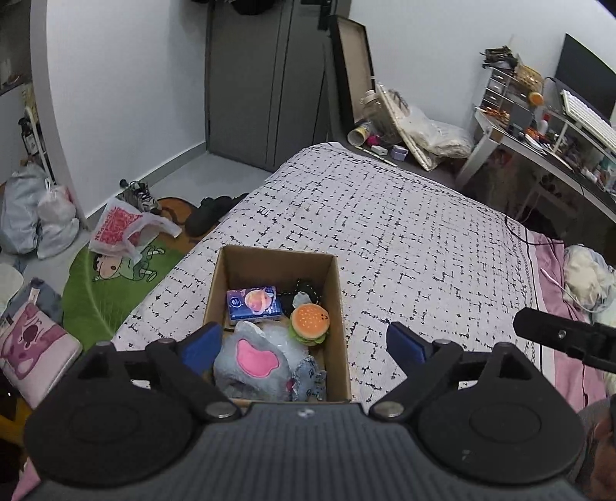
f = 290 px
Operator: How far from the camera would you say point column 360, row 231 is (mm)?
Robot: 559 millimetres.
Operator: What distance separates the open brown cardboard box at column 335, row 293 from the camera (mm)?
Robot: 356 millimetres.
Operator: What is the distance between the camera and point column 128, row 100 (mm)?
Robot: 978 millimetres.
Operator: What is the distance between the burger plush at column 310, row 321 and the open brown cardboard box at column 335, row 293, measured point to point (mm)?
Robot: 46 millimetres.
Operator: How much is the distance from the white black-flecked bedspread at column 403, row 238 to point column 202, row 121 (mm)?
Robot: 1490 millimetres.
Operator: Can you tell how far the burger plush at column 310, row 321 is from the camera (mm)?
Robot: 351 millimetres.
